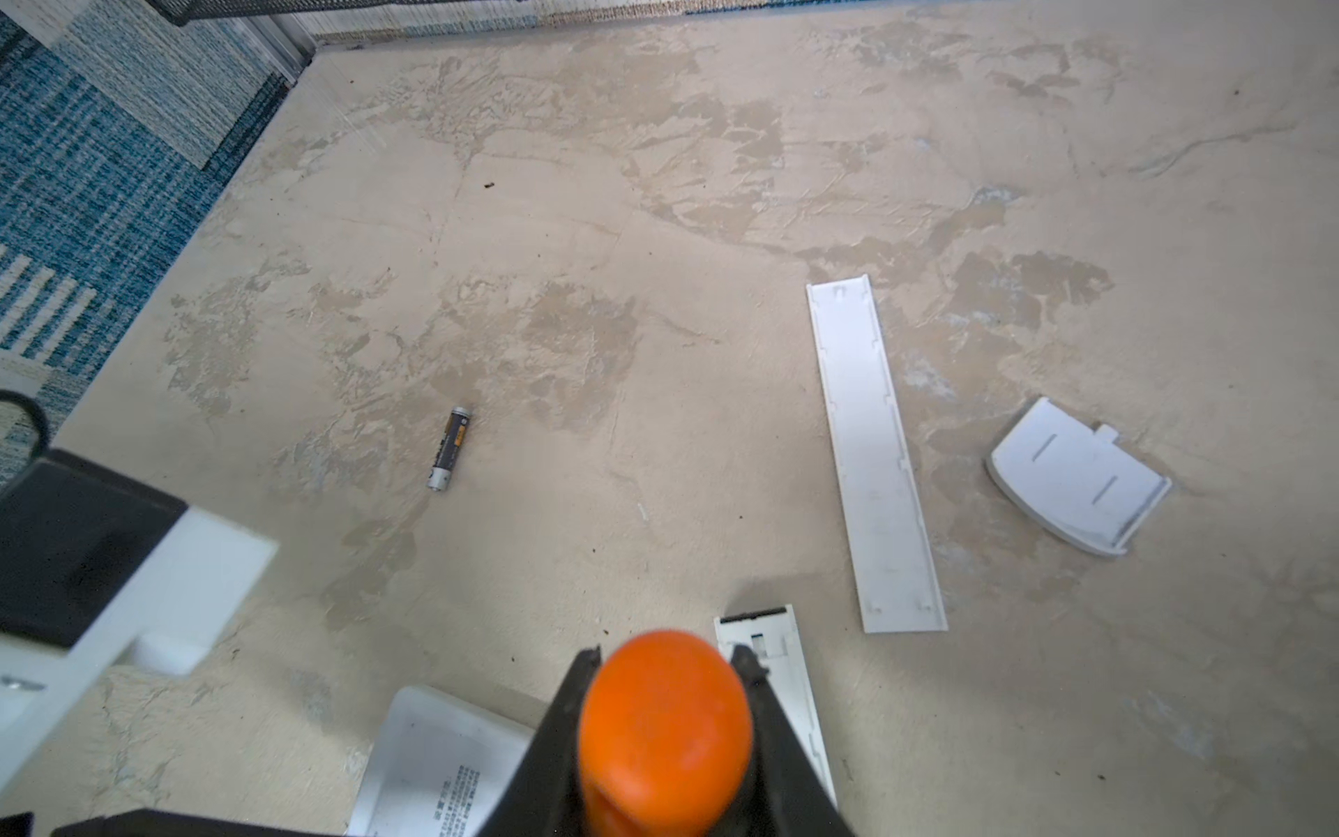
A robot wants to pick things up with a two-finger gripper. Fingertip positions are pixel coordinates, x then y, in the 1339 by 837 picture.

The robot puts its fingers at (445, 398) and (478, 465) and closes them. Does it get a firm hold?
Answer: No

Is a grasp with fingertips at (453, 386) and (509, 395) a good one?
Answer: No

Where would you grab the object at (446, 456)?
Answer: [[432, 448], [477, 455]]

